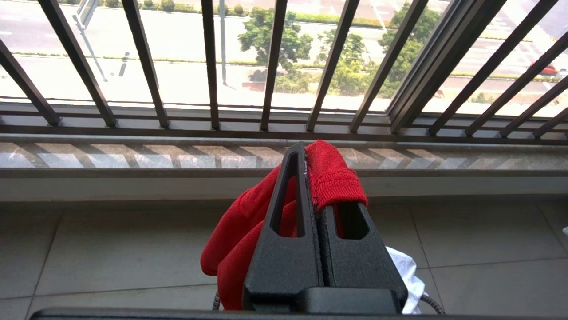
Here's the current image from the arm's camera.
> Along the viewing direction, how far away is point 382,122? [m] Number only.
0.893
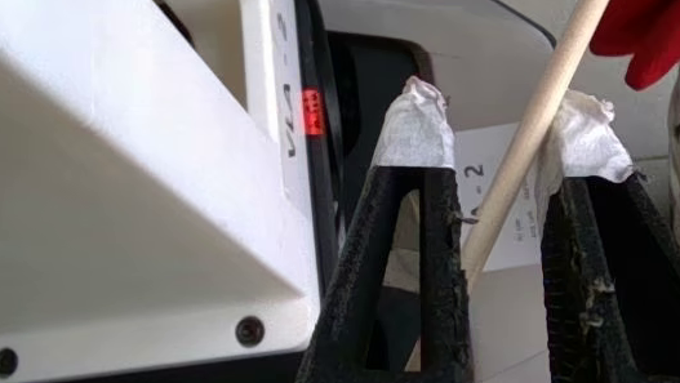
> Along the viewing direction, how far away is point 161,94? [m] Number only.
0.187
